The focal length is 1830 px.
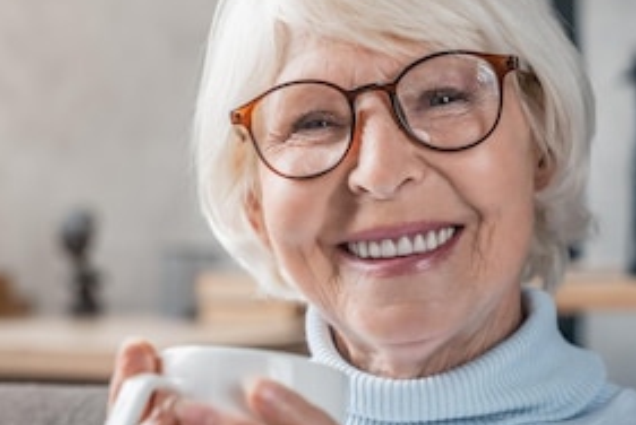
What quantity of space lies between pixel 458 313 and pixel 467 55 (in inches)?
6.1

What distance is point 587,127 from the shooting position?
1198 mm

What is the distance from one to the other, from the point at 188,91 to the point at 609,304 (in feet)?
3.27

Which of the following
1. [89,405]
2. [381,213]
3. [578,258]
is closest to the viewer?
[381,213]

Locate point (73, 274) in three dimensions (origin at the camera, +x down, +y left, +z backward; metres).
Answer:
(0.10, 0.38, -2.85)

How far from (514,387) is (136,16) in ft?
6.19

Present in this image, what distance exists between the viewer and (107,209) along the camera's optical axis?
9.62 feet

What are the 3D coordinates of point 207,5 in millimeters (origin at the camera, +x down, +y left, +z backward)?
(-322, 173, -2864)

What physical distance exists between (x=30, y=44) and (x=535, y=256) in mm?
1868

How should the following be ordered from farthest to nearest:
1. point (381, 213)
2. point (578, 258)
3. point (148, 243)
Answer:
point (148, 243)
point (578, 258)
point (381, 213)

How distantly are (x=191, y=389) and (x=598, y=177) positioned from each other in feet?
5.95

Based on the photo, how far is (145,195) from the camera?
2899 millimetres

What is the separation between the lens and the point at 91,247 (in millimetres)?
2920

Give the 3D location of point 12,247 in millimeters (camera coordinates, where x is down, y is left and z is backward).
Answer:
(57, 506, -3013)

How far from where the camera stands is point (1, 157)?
3.02 metres

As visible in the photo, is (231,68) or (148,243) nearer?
(231,68)

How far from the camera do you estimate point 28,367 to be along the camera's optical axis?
228 centimetres

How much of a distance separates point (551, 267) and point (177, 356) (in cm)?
51

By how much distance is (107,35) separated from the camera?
9.63 feet

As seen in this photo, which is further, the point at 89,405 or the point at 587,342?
the point at 587,342

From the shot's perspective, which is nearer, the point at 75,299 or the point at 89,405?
the point at 89,405

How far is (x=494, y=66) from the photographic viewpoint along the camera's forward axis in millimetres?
1112

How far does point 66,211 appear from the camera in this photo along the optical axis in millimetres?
2973
